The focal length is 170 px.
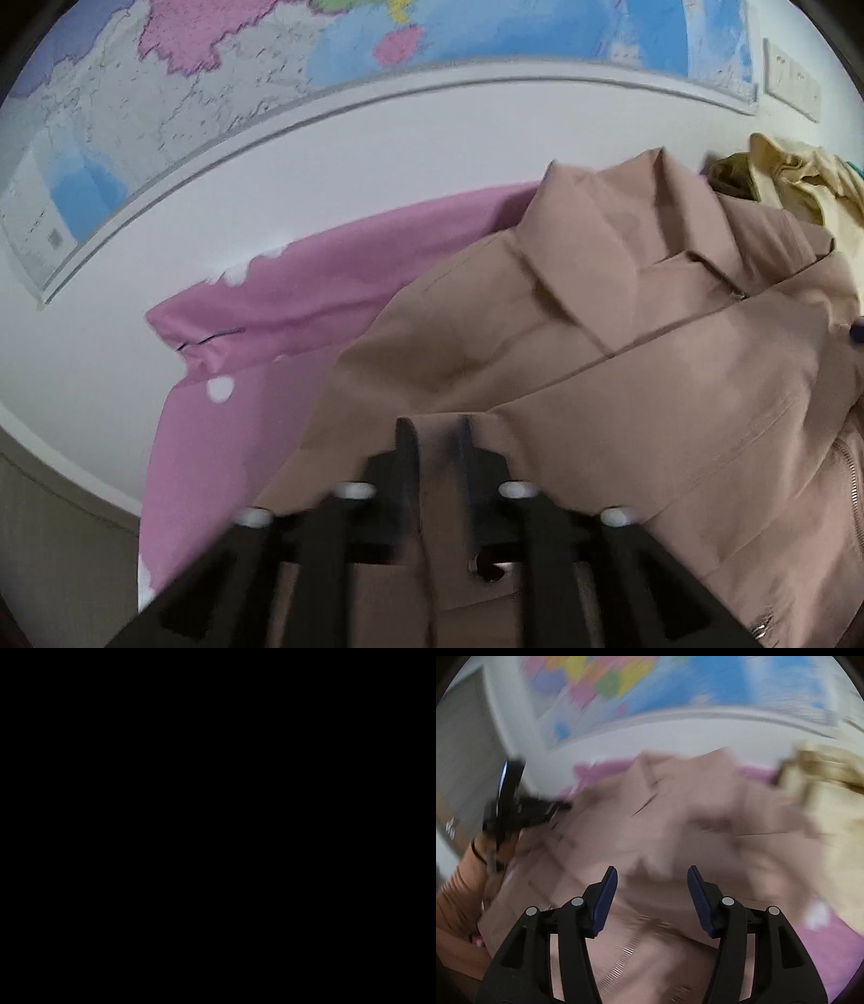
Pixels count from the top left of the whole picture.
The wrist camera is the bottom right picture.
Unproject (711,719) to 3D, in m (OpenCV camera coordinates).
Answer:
(0.109, -0.191, 0.229)

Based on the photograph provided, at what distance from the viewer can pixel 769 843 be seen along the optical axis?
14.7 centimetres

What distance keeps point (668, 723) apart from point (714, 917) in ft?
1.083

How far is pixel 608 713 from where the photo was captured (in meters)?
0.326

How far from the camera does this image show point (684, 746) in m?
0.300

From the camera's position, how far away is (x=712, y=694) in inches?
7.57

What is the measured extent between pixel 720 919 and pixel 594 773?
1.800 feet

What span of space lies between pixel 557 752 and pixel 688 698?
0.575 metres

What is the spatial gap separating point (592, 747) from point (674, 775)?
0.976ft

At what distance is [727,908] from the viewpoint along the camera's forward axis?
6.3cm

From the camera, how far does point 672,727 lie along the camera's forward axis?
28.3 centimetres

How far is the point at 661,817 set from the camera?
11.02 inches

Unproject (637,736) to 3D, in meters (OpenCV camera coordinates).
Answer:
(-0.027, -0.212, 0.342)

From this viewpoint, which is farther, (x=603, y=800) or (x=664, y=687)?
(x=603, y=800)

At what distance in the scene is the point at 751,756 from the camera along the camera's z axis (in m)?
0.235

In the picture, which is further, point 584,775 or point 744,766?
point 584,775
